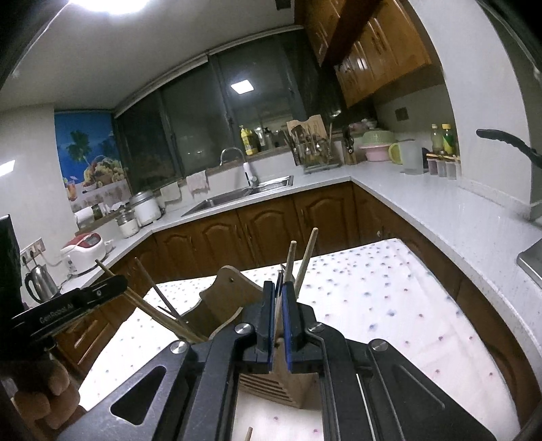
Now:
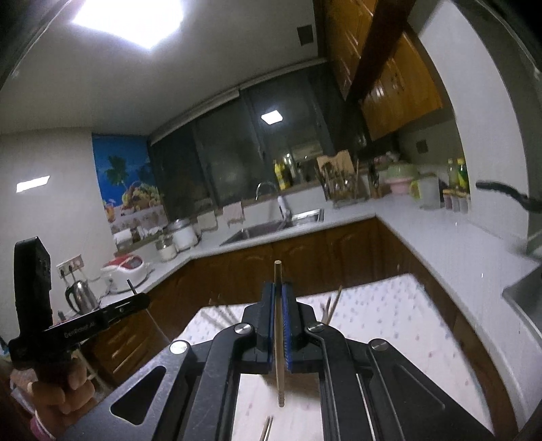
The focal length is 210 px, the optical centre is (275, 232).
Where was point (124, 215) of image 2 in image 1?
[86, 192]
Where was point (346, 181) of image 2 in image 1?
[318, 146]
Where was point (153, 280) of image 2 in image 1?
[113, 257]
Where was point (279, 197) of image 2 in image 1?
[246, 164]
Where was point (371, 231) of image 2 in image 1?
[345, 196]
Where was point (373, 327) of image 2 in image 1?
[360, 302]
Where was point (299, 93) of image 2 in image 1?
[271, 58]
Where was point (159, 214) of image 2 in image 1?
[122, 189]
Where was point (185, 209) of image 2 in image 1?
[149, 183]
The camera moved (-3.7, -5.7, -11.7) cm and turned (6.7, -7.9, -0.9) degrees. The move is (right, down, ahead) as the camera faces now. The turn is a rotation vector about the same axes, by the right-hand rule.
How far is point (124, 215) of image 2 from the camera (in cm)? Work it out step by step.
In image 1: (86, 192)
Lens distortion: too large to triangulate
Depth: about 167.4 cm
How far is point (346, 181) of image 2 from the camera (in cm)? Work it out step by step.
In image 1: (318, 146)
Lens distortion: too large to triangulate
Depth: about 149.3 cm
